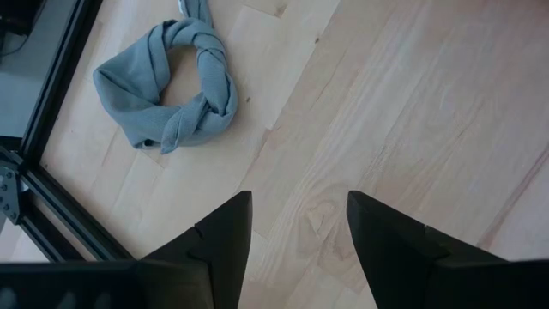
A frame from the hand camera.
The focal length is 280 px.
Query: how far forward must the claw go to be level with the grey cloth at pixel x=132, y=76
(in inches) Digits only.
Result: 8.4
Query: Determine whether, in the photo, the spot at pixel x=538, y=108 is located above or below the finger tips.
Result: above
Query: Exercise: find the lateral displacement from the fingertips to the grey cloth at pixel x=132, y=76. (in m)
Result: 0.166 to the left
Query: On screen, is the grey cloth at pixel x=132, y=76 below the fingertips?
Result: no
